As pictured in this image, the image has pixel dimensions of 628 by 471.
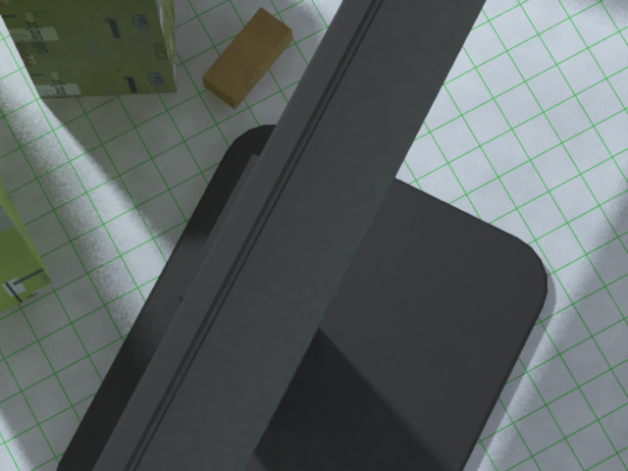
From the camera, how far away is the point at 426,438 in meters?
0.919

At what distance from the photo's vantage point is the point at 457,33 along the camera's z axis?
780mm

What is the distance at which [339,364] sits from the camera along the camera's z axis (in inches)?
36.51

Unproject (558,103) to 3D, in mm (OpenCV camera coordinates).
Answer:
(120, -65, 966)

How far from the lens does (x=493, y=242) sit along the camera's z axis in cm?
94.0

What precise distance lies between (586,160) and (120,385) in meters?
0.250

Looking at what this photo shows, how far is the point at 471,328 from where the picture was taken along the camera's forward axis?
36.65 inches

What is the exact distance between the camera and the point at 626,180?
3.140 ft

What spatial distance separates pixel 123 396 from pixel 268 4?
0.686 feet

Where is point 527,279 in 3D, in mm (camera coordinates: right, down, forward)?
(102, 21, 936)

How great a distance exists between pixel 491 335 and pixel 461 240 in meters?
0.048

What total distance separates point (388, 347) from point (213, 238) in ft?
0.914

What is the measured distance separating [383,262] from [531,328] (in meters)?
0.077

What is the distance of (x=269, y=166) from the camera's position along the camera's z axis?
1.657 feet

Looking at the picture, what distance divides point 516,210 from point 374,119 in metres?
0.326

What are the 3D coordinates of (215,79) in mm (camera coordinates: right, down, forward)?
(-48, -75, 952)

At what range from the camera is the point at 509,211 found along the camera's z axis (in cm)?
95.4

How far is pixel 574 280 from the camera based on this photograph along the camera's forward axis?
0.946 m
